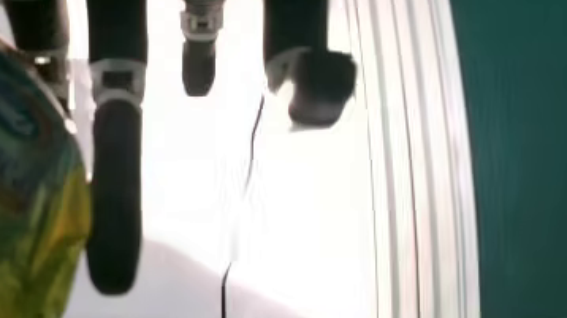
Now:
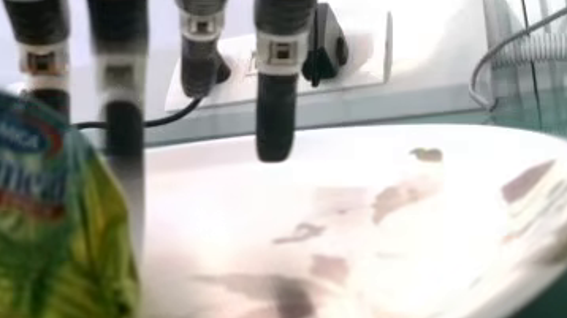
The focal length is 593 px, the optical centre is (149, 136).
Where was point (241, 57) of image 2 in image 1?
out of view
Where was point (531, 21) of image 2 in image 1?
out of view
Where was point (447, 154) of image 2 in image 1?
out of view
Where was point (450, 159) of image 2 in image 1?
out of view
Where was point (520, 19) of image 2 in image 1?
out of view
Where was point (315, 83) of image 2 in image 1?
out of view
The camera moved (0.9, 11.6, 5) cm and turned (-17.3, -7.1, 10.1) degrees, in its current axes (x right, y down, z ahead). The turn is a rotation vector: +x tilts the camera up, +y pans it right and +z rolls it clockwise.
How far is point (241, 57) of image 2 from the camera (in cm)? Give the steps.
Match in image 1: out of view, so can't triangulate
Depth ≈ 59.2 cm
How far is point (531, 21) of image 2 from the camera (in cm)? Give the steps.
Match in image 1: out of view, so can't triangulate
Depth ≈ 48.7 cm
